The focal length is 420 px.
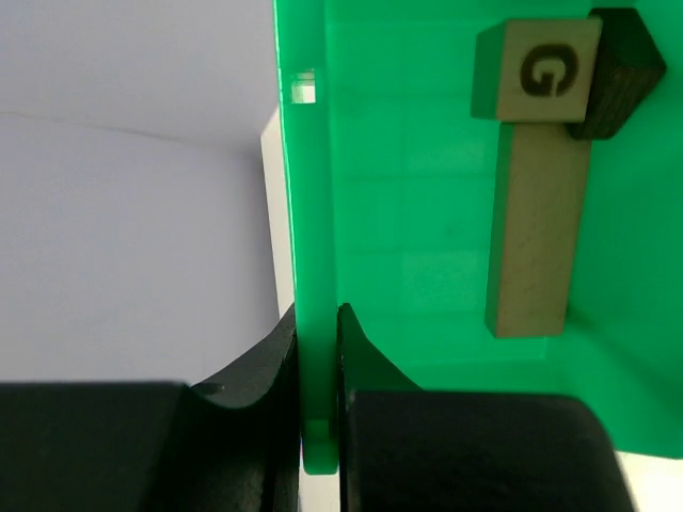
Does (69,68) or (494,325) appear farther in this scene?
(69,68)

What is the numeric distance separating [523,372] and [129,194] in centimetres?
62.5

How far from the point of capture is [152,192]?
0.658 meters

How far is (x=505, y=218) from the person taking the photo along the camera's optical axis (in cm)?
17.3

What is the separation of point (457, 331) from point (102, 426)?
182mm

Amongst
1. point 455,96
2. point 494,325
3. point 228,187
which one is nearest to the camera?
point 455,96

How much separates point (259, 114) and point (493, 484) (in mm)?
711

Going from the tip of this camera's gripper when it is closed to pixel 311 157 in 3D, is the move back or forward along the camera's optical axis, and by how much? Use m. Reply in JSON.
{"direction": "back", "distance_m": 0.064}

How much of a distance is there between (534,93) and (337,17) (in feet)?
0.254

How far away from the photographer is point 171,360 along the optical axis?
0.583 metres

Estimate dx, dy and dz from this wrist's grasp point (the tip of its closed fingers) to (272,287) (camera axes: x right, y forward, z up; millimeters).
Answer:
(-104, 537, -29)

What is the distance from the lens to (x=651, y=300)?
0.148 m

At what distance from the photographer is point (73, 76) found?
1.822ft

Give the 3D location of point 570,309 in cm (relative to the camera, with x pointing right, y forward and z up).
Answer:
(10.2, 18.4, -2.3)

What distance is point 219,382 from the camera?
0.078 metres

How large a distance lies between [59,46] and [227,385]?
2.019 feet

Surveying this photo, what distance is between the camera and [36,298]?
0.538 metres

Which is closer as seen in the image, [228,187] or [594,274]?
[594,274]

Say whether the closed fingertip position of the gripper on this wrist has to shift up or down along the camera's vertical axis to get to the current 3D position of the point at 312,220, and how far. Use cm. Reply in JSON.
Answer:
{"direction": "up", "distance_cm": 2.6}

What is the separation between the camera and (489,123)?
169 mm

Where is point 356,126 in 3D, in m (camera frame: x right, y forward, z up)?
(0.007, 0.164, 0.052)

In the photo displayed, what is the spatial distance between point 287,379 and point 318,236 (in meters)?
0.031

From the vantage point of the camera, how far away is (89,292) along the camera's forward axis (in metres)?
0.568

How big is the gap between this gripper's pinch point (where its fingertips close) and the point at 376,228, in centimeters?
4.8

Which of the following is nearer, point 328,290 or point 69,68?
point 328,290

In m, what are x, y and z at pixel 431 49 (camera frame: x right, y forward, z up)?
(0.035, 0.160, 0.081)

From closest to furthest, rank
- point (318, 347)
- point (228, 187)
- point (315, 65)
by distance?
point (315, 65) < point (318, 347) < point (228, 187)
